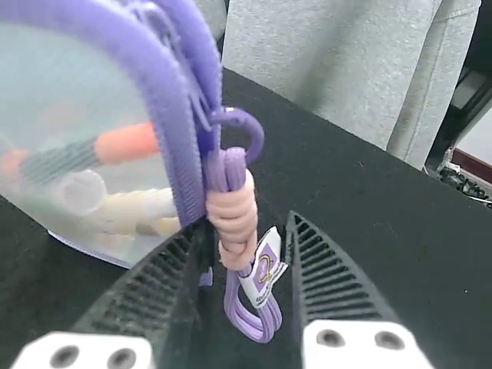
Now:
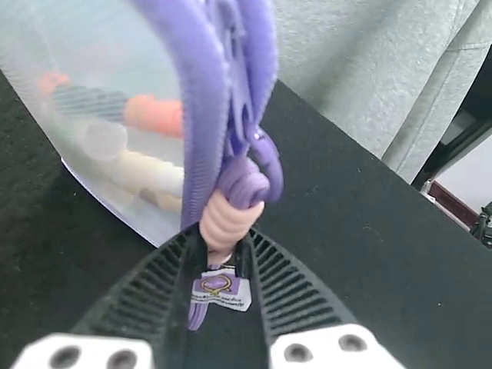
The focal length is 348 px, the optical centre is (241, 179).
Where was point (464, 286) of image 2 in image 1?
[490, 267]
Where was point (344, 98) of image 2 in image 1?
[339, 89]
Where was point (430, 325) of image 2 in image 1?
[459, 315]
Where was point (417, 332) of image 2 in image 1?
[446, 325]
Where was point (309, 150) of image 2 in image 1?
[306, 154]
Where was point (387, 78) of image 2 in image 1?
[377, 62]
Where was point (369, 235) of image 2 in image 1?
[381, 232]
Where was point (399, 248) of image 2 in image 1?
[415, 240]
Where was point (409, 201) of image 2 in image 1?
[418, 187]
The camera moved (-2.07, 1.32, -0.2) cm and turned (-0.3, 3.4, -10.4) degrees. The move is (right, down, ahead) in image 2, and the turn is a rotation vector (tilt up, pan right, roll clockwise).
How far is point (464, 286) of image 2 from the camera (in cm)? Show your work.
Match in image 1: (490, 267)
Lens distortion: small
Corrected for the turn = (490, 267) rotated by (0.3, -3.4, 10.4) degrees = (441, 302)
Shift in x = 441 - 464 = -23 px
Pixels from centre = 441 - 241 = 200 px
Depth = (focal length * move right - pixels from centre * move ahead) / shift = (348 * (-2.07) - 200 * (-0.2)) / (-23) = (-720.36 - (-40)) / (-23) = -680.36 / (-23) = 29.6 cm
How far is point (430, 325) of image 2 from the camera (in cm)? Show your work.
Match in image 1: (459, 315)
Lens distortion: small
Corrected for the turn = (459, 315) rotated by (0.3, -3.4, 10.4) degrees = (404, 343)
Shift in x = 404 - 430 = -26 px
Pixels from centre = 404 - 241 = 163 px
Depth = (focal length * move right - pixels from centre * move ahead) / shift = (348 * (-2.07) - 163 * (-0.2)) / (-26) = (-720.36 - (-32.6)) / (-26) = -687.76 / (-26) = 26.5 cm
